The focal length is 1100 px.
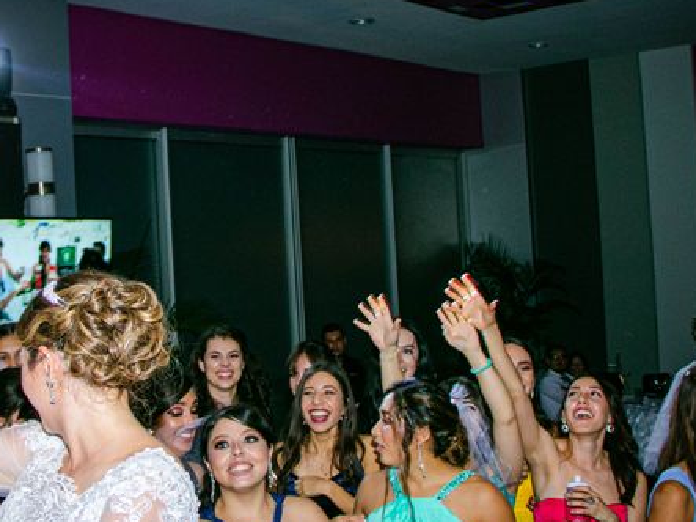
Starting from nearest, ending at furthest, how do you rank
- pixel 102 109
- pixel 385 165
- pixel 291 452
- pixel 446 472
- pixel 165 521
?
pixel 165 521
pixel 446 472
pixel 291 452
pixel 102 109
pixel 385 165

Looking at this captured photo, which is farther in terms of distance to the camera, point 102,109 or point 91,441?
point 102,109

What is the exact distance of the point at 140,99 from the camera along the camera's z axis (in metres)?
7.32

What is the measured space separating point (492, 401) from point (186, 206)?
471 cm

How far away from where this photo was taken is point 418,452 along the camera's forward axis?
325 centimetres

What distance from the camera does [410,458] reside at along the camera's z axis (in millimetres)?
3263

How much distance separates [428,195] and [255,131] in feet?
7.81

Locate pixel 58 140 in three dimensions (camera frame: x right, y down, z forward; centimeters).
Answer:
(-170, -71, 646)

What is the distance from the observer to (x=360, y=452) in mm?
4178

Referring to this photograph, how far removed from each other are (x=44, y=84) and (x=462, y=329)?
3.88 metres

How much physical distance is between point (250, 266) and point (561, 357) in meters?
2.37

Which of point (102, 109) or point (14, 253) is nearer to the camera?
point (14, 253)

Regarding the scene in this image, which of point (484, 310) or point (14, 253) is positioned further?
point (14, 253)

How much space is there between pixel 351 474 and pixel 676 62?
6.72 metres

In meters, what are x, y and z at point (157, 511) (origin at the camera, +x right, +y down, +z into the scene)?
(-0.32, 0.42, 1.83)

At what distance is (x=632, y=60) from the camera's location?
9793 millimetres

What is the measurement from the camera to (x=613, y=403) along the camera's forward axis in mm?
3866

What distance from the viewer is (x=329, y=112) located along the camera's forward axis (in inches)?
347

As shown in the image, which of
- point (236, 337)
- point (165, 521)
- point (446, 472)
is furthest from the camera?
point (236, 337)

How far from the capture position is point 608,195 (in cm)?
994

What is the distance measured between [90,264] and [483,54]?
4.76 meters

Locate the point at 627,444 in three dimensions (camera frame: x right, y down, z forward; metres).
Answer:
(0.97, 0.63, 3.82)

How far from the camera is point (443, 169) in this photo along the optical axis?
1030cm
